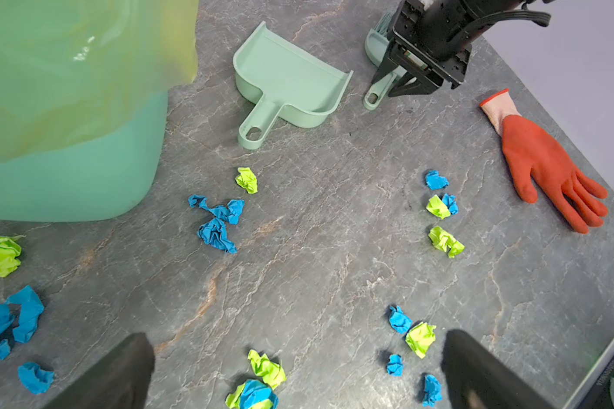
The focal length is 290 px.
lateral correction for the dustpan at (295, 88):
right
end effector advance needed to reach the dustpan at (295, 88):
0.346 m
